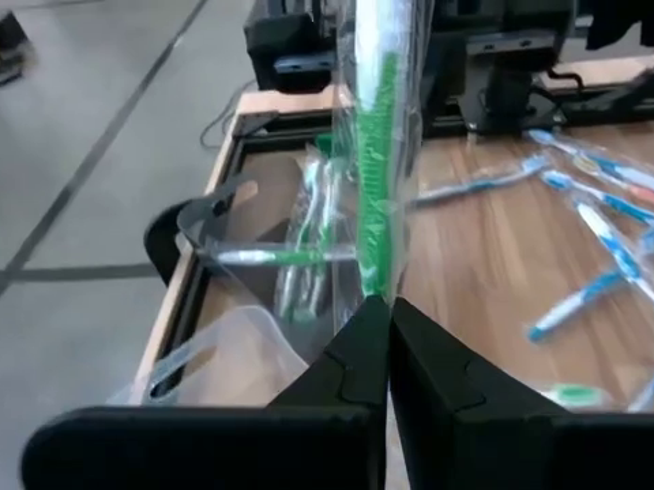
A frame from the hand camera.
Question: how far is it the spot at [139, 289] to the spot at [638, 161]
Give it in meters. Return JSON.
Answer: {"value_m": 1.584}

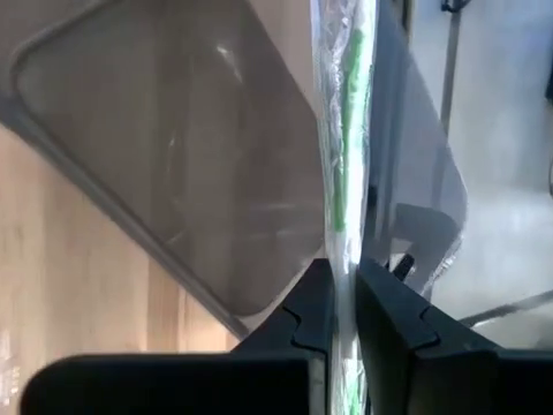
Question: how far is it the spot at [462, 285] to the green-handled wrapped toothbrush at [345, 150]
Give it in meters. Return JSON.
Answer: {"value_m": 2.121}

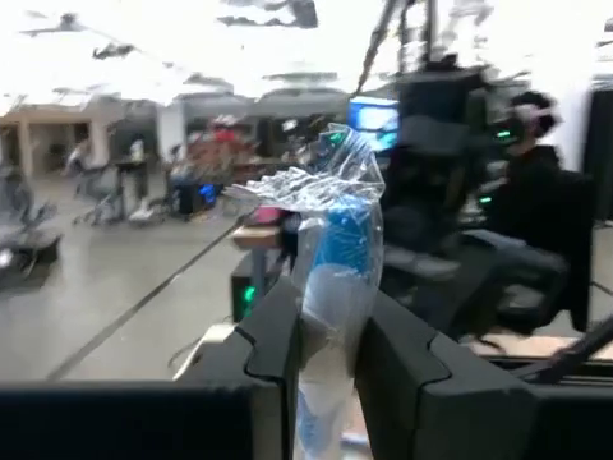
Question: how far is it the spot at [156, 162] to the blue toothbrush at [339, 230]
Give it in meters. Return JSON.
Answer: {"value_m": 5.706}

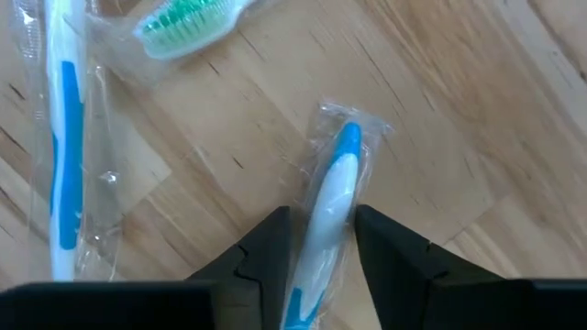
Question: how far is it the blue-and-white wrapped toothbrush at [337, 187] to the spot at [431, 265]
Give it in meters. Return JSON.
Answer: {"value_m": 0.041}

